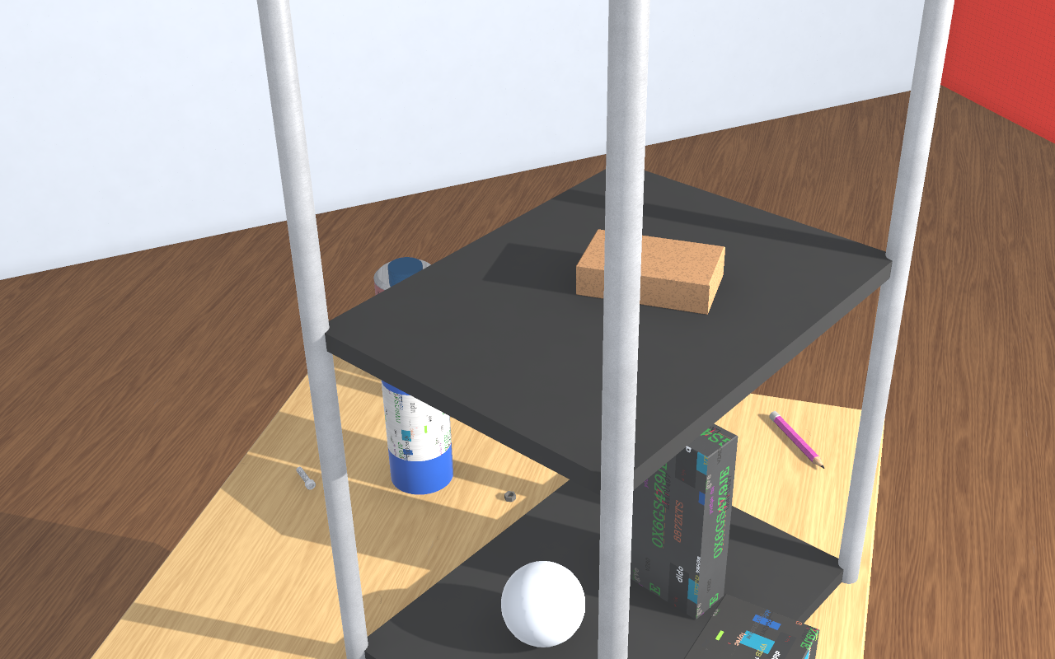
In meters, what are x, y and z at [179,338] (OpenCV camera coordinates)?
(-0.823, 0.020, 2.991)

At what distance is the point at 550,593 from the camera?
0.97 metres

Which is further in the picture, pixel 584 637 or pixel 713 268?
pixel 584 637

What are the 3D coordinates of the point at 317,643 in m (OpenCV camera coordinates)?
(-0.171, 0.257, 1.034)

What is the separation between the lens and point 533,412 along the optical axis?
766 millimetres

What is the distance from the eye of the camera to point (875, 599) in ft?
7.33

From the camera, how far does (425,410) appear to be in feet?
3.74

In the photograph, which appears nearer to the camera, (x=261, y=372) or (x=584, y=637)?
(x=584, y=637)

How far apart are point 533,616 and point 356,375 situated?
0.47 m

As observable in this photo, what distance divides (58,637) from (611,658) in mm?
1698

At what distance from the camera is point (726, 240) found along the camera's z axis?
94.1cm

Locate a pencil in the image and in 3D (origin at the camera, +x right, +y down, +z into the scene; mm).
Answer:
(795, 438), at (262, 107, 1238)

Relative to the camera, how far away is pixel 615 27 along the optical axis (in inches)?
21.99

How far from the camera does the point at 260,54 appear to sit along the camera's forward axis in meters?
3.22

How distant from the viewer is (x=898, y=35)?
4043 mm

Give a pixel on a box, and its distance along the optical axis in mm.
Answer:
[662, 273], 855 mm

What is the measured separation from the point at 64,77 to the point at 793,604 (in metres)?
2.56

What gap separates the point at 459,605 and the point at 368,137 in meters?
2.56

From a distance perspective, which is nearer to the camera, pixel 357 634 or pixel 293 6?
pixel 357 634
